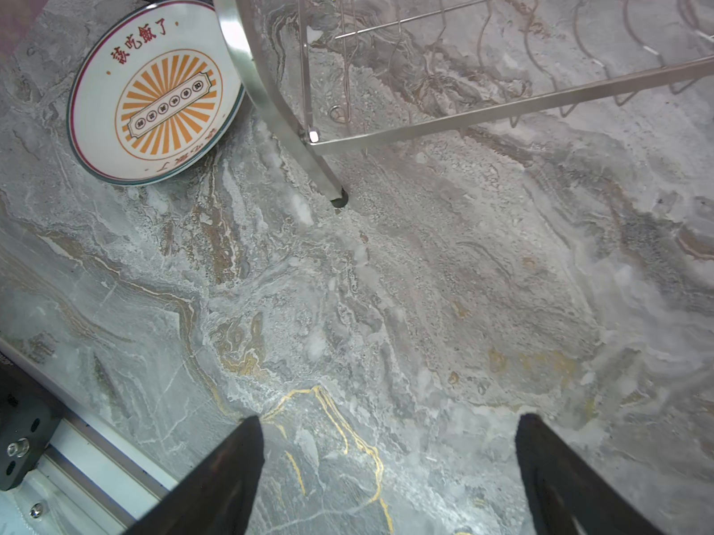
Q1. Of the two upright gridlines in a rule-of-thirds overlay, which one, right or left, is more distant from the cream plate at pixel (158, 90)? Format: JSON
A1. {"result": "right"}

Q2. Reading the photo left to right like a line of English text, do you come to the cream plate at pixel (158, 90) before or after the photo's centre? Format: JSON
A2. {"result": "before"}

